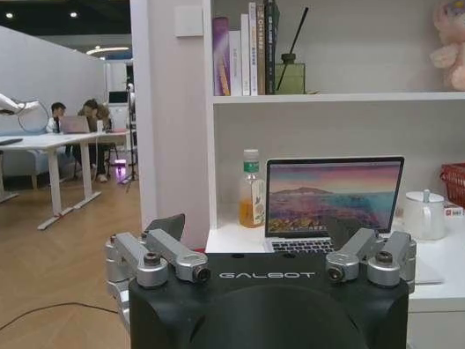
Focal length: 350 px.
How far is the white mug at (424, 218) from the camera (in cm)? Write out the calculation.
Physical size ~ 11.5 cm
Edges: (424, 190), (424, 239)
Size in pixels = 239 - 190 = 49 px
Distance = focal length * physical size / size in pixels = 350 * 11.5 / 49 = 82.1 cm
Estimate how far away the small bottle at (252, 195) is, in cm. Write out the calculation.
Physical size ~ 20.3 cm
Edges: (252, 149), (252, 226)
Size in pixels = 226 - 149 = 77 px
Distance = focal length * physical size / size in pixels = 350 * 20.3 / 77 = 92.3 cm
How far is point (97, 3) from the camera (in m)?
5.942
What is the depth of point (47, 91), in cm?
548.0
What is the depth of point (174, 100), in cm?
111.3
